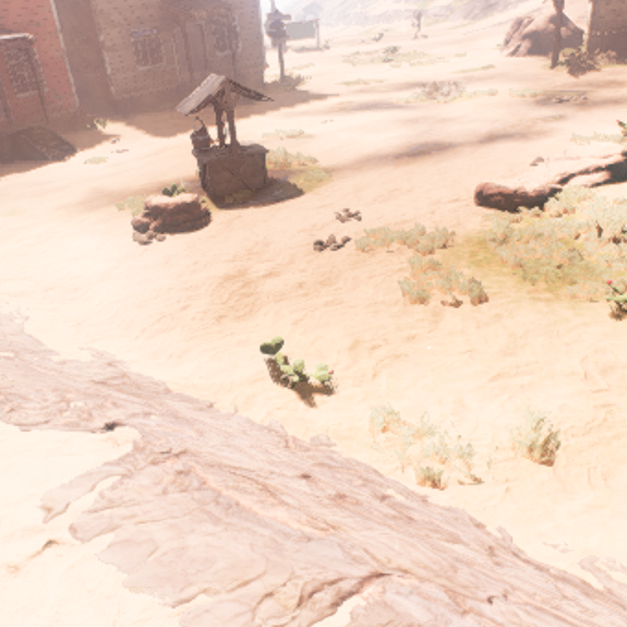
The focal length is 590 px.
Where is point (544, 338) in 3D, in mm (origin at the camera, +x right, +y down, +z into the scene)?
(2423, 288, 6684)

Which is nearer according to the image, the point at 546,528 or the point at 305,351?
the point at 546,528

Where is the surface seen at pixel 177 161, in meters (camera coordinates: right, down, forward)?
(-3.85, -4.21, 16.30)

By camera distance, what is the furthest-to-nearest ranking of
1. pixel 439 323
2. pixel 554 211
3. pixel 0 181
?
1. pixel 0 181
2. pixel 554 211
3. pixel 439 323

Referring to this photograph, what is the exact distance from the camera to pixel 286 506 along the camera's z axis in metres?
1.93

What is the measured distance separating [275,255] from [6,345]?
4617mm

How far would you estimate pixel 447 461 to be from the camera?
5.05 meters

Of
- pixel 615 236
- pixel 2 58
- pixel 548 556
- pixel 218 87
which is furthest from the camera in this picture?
pixel 2 58

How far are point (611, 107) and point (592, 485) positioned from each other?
1511 centimetres

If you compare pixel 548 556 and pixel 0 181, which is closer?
pixel 548 556

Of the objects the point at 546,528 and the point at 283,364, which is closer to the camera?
the point at 546,528

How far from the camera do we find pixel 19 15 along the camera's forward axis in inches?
808

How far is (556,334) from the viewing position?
22.1 feet

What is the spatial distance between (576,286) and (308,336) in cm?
326

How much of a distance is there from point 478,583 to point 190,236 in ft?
31.7

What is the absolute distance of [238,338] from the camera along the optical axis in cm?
712

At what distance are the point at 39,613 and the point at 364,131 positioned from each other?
1732 cm

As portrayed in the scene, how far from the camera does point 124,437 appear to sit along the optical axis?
2.37 meters

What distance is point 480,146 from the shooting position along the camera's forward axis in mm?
14647

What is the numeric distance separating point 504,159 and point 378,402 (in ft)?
30.2

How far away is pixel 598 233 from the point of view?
29.1 feet

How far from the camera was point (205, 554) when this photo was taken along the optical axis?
1473 mm

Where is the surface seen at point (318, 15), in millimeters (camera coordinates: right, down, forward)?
(38, -36951, 76158)
